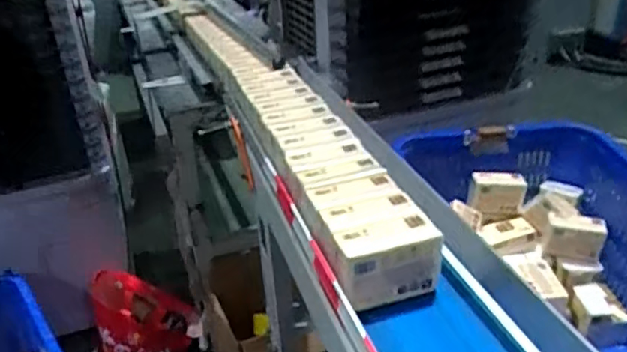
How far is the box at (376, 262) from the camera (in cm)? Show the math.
Endpoints: (332, 267), (443, 237)
True size ≈ 13.6 cm
Size in the image = √((443 - 332)² + (267 - 237)²) = 115 px
Focal length ≈ 570 px
Distance = focal length × true size / size in the image = 570 × 13.6 / 115 = 67.4 cm
